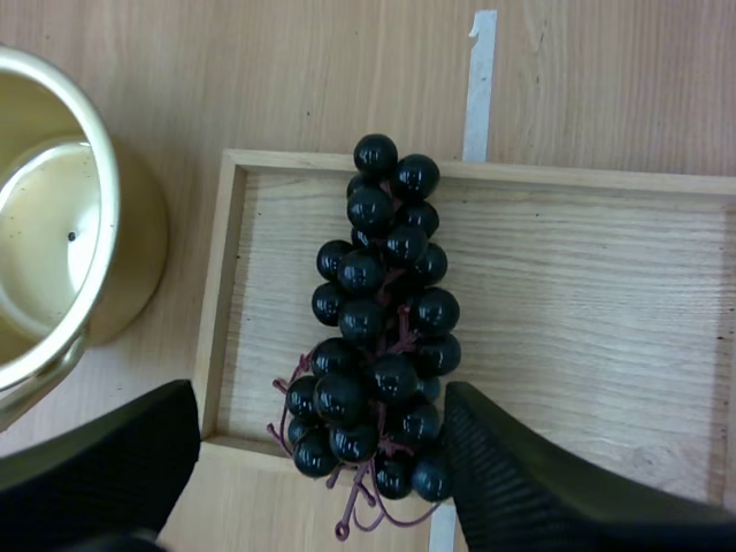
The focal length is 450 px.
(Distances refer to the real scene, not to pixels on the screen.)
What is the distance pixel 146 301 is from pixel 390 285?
0.148 meters

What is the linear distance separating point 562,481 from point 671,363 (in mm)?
178

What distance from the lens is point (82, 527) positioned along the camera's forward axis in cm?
7.3

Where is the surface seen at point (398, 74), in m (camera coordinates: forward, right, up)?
(0.245, 0.015, 0.113)

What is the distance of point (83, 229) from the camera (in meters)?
0.271

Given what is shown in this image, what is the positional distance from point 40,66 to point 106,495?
20.7 centimetres

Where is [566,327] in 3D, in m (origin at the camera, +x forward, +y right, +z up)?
(0.214, 0.093, -0.023)

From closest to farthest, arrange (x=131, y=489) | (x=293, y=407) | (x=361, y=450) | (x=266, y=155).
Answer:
(x=131, y=489) → (x=361, y=450) → (x=293, y=407) → (x=266, y=155)

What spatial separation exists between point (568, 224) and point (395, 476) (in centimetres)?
14.2

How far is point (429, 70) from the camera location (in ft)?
0.794

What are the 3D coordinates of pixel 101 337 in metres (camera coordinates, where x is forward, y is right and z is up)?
(0.240, -0.145, -0.031)

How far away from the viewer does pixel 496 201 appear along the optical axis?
22.2 cm

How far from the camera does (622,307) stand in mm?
210

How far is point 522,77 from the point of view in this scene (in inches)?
9.18

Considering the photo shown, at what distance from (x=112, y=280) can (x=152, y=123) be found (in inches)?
4.45

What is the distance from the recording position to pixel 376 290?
0.194 metres

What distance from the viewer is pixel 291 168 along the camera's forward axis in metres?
0.227

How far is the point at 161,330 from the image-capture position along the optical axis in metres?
0.260

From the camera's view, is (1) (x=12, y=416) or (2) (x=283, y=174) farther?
(2) (x=283, y=174)

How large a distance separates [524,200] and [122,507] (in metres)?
0.201

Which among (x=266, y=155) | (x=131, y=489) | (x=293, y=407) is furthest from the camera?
(x=266, y=155)

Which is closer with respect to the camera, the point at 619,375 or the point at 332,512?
the point at 619,375

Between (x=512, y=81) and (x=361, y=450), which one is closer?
(x=361, y=450)
